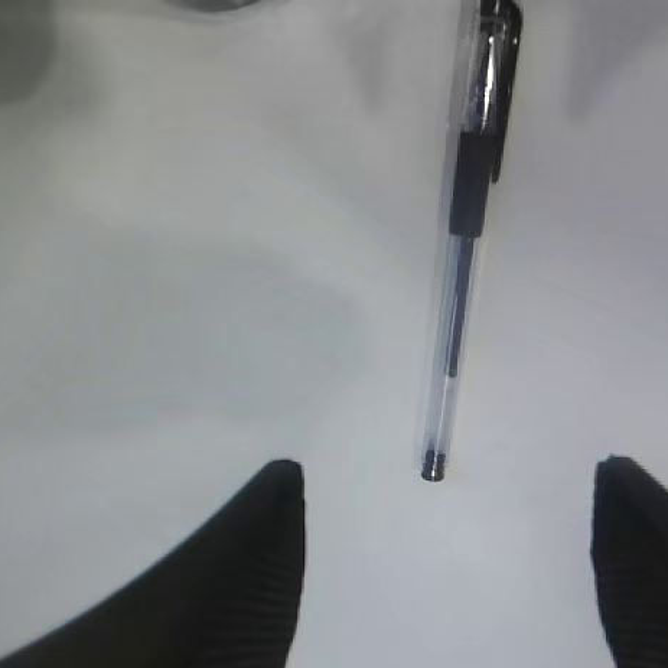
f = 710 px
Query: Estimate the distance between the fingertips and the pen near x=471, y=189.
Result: roughly 4.3 in
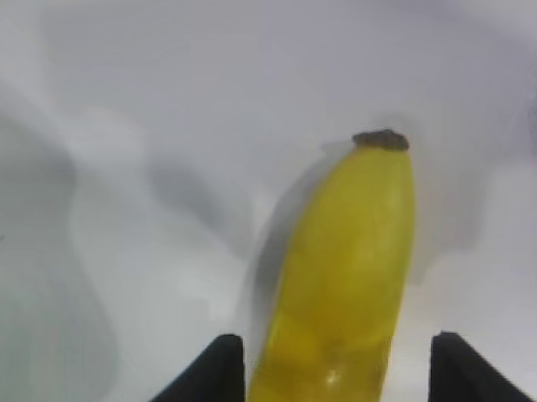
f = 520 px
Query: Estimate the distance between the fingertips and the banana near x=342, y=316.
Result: roughly 0.5 in
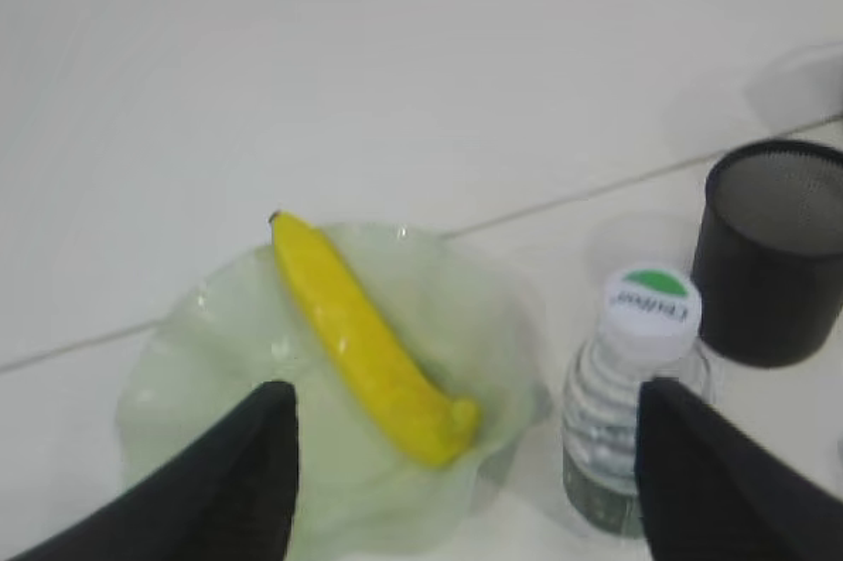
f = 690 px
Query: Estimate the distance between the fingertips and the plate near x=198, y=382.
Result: roughly 12.4 in
